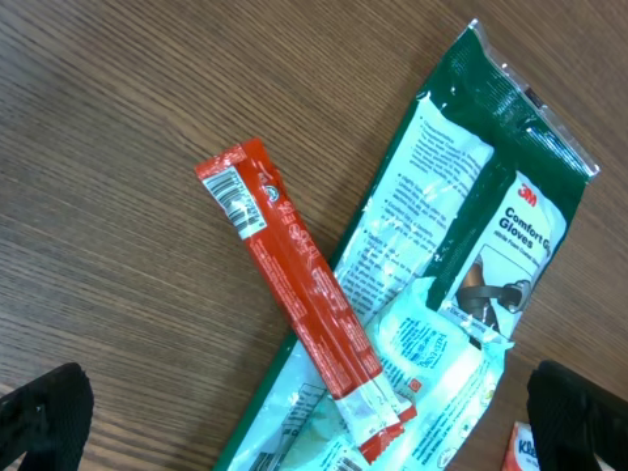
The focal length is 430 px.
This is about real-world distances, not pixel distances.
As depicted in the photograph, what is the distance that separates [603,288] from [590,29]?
175mm

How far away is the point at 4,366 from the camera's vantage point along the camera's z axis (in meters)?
0.17

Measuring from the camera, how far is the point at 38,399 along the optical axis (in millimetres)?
75

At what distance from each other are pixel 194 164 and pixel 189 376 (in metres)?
0.10

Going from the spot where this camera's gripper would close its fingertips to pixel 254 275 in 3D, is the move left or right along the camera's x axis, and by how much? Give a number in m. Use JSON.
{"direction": "left", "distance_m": 0.028}

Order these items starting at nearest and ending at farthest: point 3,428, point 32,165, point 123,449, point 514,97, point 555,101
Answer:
1. point 3,428
2. point 32,165
3. point 123,449
4. point 514,97
5. point 555,101

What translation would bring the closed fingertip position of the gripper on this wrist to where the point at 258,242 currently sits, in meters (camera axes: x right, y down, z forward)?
(-0.024, -0.031, 0.095)

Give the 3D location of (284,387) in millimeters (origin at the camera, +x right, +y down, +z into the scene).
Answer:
(-15, 75, 208)

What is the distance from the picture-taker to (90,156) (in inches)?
6.88

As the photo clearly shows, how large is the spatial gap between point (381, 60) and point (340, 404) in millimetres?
170

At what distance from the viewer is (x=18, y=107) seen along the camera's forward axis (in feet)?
0.54

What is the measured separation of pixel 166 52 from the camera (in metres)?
0.18

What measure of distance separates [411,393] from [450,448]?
38 millimetres

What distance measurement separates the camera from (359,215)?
0.699ft

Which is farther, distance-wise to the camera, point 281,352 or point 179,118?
point 281,352

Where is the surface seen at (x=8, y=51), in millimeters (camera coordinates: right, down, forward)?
(-117, -70, 161)

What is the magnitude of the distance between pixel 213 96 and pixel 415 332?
14.5 cm

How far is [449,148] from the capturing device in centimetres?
22.7

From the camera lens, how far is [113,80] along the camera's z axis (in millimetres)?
175

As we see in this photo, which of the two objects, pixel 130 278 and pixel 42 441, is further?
pixel 130 278

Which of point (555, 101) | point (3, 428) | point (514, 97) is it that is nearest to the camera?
point (3, 428)

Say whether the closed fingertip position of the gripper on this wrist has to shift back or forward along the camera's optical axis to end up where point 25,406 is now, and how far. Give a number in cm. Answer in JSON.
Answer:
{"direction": "back", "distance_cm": 2.3}

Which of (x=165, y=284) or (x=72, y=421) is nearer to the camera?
(x=72, y=421)

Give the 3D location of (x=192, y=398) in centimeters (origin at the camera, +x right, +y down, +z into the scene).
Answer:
(-5.8, 7.7, 20.1)

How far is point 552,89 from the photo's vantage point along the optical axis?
264mm

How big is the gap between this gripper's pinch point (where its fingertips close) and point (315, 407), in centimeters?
12.6

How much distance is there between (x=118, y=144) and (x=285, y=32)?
92 millimetres
